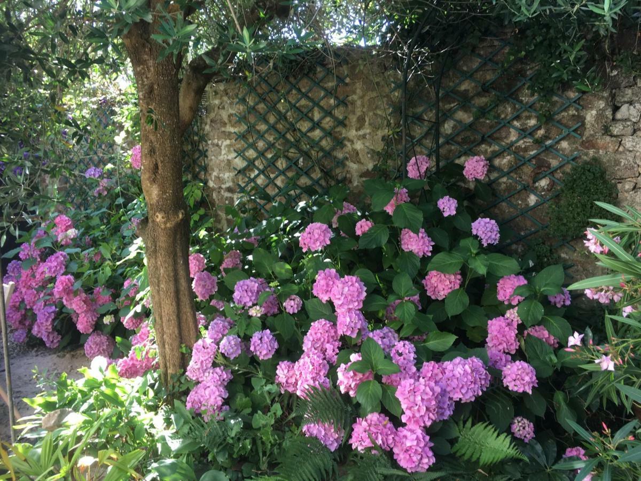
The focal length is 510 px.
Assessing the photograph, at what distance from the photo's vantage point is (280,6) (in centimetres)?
249

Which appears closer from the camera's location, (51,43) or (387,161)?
(51,43)

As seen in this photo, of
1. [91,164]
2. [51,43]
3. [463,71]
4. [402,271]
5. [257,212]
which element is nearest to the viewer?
[51,43]

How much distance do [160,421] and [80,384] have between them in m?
0.50

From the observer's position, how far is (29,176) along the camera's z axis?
8.18 feet

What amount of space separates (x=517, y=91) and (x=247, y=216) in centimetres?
195

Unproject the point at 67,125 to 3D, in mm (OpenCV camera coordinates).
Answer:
(-1220, -555, 2451)

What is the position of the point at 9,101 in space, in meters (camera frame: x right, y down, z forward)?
(-1.43, -0.64, 2.34)

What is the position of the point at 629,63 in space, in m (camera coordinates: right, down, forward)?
(1.61, -0.92, 2.65)

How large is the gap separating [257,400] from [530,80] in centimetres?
235

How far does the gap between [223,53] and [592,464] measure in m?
2.02

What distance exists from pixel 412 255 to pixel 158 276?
51.5 inches

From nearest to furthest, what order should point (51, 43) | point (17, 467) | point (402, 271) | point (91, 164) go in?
point (17, 467)
point (51, 43)
point (402, 271)
point (91, 164)

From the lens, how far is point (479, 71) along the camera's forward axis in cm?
322

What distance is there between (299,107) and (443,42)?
1.26m

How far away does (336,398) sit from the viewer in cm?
199

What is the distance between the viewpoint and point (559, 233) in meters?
2.98

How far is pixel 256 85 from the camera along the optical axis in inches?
167

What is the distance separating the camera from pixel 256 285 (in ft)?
8.30

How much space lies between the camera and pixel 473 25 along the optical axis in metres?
3.12

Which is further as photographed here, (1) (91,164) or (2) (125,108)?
(1) (91,164)

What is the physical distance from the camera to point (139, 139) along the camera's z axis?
178 inches

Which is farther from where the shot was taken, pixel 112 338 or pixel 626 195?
pixel 112 338
